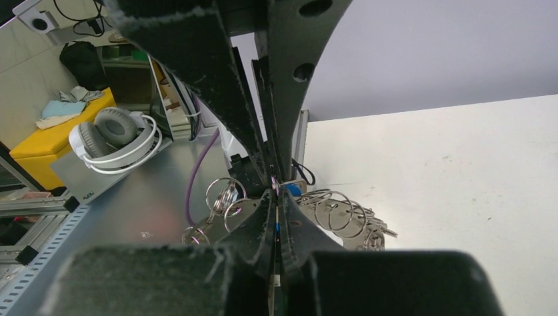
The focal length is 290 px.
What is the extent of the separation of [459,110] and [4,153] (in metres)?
2.712

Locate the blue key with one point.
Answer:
(291, 190)

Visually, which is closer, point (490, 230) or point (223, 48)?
point (223, 48)

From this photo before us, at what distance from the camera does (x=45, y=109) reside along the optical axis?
2266mm

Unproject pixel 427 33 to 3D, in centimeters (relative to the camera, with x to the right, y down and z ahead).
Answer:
(30.8, -25.9, 59.3)

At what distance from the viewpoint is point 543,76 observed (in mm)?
616

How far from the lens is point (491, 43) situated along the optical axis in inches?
23.15

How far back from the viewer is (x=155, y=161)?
0.696 meters

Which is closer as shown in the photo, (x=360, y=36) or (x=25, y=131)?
(x=360, y=36)

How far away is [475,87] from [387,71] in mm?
206

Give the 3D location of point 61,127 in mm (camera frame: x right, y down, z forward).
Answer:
(-1621, -231, 2136)

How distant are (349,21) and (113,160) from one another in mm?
586

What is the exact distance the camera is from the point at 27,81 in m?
2.157

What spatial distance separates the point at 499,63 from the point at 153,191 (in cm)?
78.9

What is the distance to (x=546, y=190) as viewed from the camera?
40.4cm

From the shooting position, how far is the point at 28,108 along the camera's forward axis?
2.152 m

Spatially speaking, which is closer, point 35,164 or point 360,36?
point 360,36

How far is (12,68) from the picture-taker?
2.063 metres
